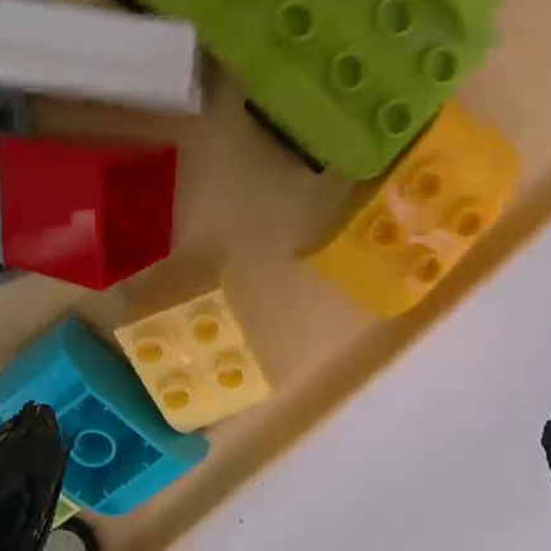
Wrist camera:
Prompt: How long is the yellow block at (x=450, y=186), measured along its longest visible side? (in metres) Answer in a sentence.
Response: The longest measurement of the yellow block at (x=450, y=186) is around 0.061 m.

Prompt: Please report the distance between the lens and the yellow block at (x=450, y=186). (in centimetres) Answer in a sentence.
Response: In camera coordinates, the yellow block at (x=450, y=186) has a depth of 13.5 cm.

